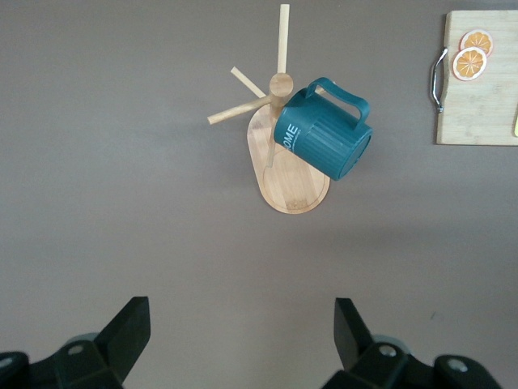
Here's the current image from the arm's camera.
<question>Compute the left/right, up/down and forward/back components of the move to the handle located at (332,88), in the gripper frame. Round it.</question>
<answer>Shift 3 in to the right, 7 in up and 8 in forward.</answer>
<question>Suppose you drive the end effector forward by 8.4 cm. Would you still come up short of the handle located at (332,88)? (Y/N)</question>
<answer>Y</answer>
